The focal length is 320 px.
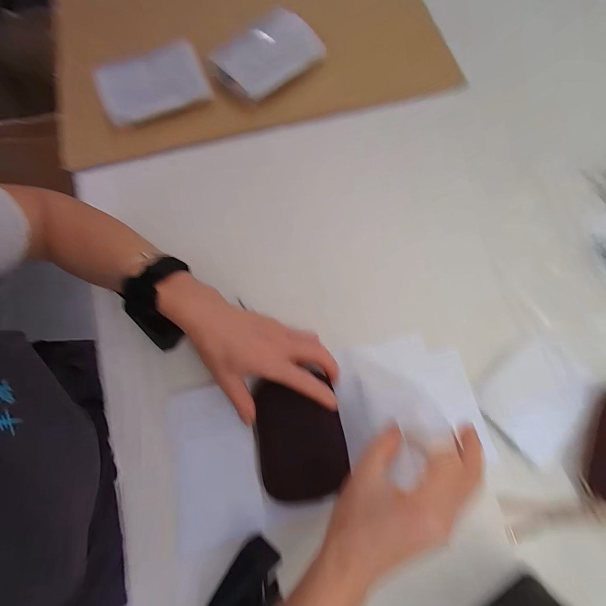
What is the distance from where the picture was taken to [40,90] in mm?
766

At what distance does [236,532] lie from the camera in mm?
301

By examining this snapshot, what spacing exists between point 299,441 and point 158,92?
49.2cm

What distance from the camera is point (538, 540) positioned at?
0.298 m

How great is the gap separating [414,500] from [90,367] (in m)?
0.391

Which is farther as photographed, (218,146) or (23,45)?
(23,45)

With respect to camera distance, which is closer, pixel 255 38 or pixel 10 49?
pixel 255 38

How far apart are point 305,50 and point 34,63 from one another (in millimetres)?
672

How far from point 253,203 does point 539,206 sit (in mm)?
387

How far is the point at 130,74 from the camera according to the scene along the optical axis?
1.402 ft

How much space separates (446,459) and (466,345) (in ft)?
0.637

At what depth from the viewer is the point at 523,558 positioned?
0.946 ft

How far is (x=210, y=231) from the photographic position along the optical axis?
0.544 meters

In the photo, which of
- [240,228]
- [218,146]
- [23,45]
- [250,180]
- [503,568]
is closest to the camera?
[503,568]

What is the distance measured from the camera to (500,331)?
1.227 feet

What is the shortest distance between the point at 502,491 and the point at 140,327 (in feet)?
1.328

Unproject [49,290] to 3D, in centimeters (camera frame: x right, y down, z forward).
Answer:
(-46.5, -2.2, 58.1)

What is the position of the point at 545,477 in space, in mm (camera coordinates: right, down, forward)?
(238, 172, 312)

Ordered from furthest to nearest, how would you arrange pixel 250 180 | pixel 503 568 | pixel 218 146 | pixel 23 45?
1. pixel 23 45
2. pixel 250 180
3. pixel 218 146
4. pixel 503 568

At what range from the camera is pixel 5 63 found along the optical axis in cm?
71.7

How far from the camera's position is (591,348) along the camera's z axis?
33.7 centimetres

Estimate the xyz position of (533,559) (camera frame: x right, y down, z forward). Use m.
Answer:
(0.211, 0.235, 0.290)

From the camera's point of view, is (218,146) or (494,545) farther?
(218,146)
